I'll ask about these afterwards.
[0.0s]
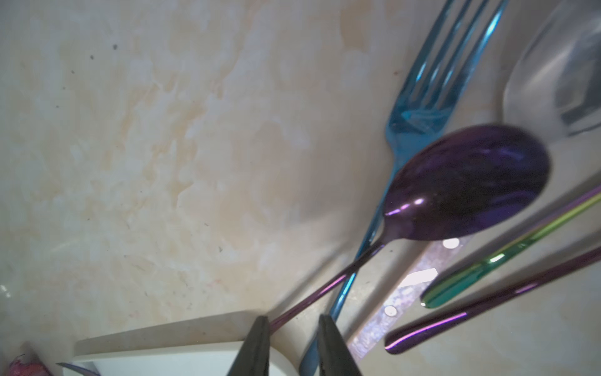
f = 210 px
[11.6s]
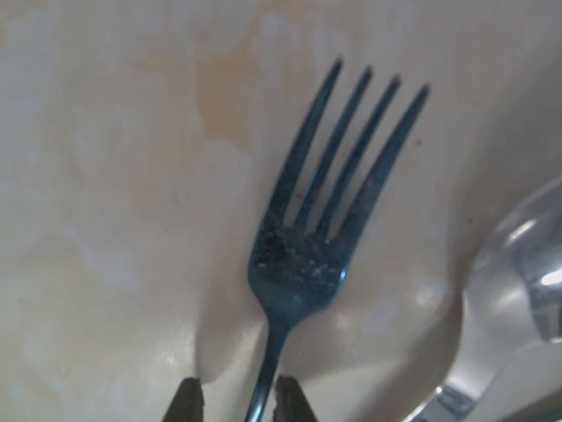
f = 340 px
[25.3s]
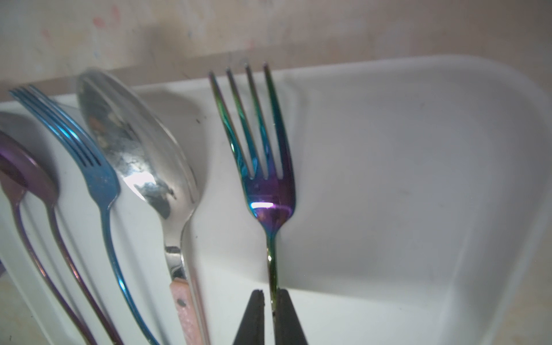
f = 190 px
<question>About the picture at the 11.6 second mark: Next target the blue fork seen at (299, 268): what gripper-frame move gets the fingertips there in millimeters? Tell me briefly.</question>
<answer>I'd say 8 mm right, 32 mm up and 5 mm forward.</answer>
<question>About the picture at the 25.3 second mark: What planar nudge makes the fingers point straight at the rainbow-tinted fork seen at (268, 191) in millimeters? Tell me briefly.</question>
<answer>Just 7 mm left and 48 mm up.</answer>
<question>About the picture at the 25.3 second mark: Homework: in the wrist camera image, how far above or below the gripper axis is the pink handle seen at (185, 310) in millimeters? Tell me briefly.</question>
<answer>Shift 32 mm down to line up.</answer>
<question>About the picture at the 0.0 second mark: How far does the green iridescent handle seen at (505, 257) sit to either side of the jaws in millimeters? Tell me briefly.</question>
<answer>Just about 92 mm right.</answer>
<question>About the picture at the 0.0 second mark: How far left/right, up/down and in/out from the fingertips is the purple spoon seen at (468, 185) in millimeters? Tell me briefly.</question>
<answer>56 mm right, 56 mm up and 8 mm forward, gripper frame.</answer>
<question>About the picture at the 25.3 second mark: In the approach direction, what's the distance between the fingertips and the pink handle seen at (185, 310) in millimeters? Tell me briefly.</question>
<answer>About 9 mm along the axis.</answer>
